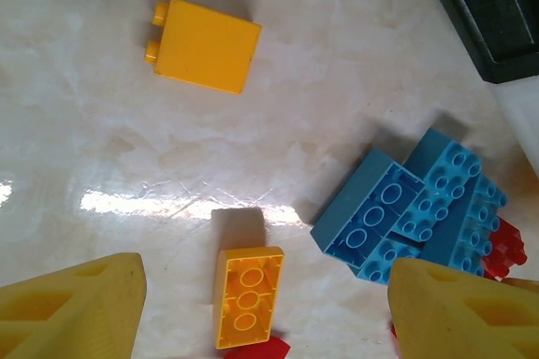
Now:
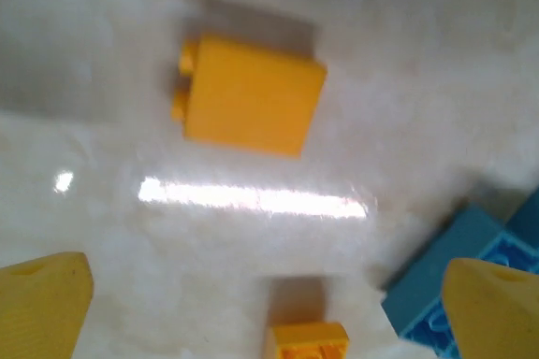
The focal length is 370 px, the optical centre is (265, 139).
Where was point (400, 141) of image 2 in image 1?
[318, 93]
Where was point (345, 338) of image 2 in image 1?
[281, 254]
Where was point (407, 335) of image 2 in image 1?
[329, 250]
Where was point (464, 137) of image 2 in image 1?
[366, 93]
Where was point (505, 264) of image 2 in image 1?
[399, 189]
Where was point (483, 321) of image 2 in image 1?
on the gripper
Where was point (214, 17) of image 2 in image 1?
out of view
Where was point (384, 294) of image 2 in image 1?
[312, 227]
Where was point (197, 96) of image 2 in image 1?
[167, 41]
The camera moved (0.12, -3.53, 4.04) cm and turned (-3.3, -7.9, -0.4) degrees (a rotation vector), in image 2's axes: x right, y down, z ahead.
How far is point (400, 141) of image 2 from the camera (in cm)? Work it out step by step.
Match in image 1: (318, 93)
Lens distortion: small
Without the rotation = (318, 93) rotated by (3.3, 7.9, 0.4) degrees = (373, 70)
Parallax in y = 70 - 141 = -71 px
Pixels from centre = 70 - 139 = -69 px
Depth = (focal length * move down - pixels from centre * move ahead) / parallax = (370 * (-3.53) - (-69) * 4.04) / (-71) = (-1306.1 - (-278.76)) / (-71) = -1027.34 / (-71) = 14.5 cm
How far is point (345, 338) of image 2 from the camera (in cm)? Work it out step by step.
Match in image 1: (281, 254)
Lens distortion: small
Without the rotation = (281, 254) rotated by (3.3, 7.9, 0.4) degrees = (331, 233)
Parallax in y = 233 - 338 = -105 px
Pixels from centre = 233 - 139 = 94 px
Depth = (focal length * move down - pixels from centre * move ahead) / parallax = (370 * (-3.53) - 94 * 4.04) / (-105) = (-1306.1 - 379.76) / (-105) = -1685.86 / (-105) = 16.1 cm
